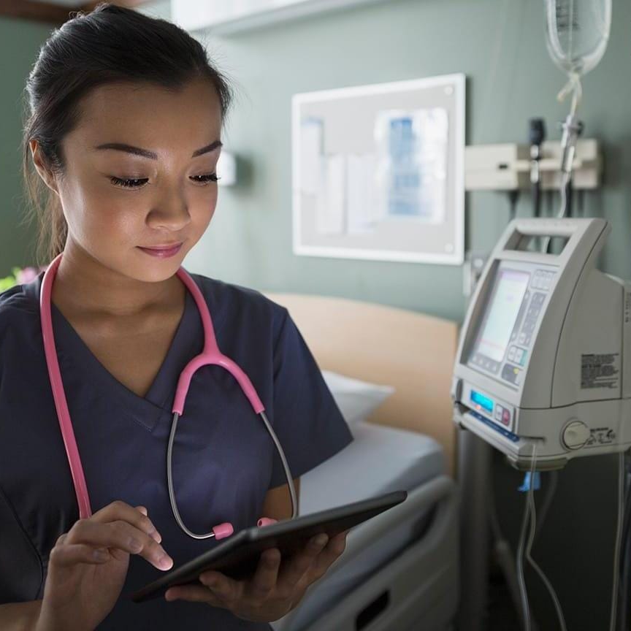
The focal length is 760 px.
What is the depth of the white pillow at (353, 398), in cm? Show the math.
Endpoints: (322, 375), (392, 393)
Actual size ~ 19.0 cm
Size in the image = sqrt((392 - 322)**2 + (393 - 375)**2) = 72 px
Distance from the camera = focal length * actual size / size in the image = 760 * 19.0 / 72 = 200.6 cm
